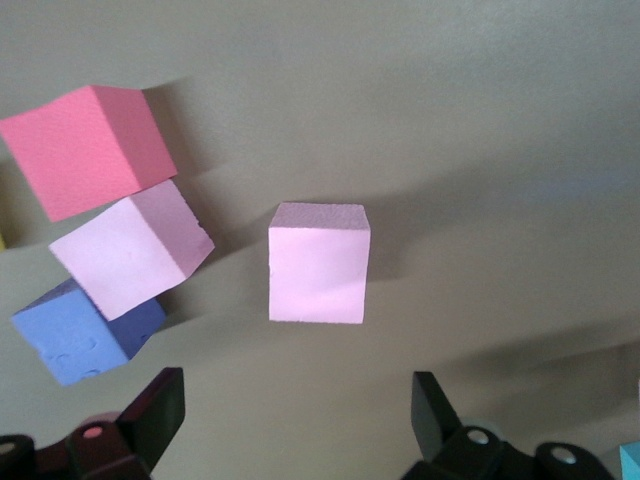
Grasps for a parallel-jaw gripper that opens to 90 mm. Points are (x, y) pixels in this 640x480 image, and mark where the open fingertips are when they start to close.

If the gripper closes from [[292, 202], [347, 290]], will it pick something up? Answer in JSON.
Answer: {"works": false, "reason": "finger_hits_object"}

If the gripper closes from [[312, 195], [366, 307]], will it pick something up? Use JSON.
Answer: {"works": true}

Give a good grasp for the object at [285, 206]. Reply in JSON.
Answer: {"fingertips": [[261, 256], [379, 260]]}

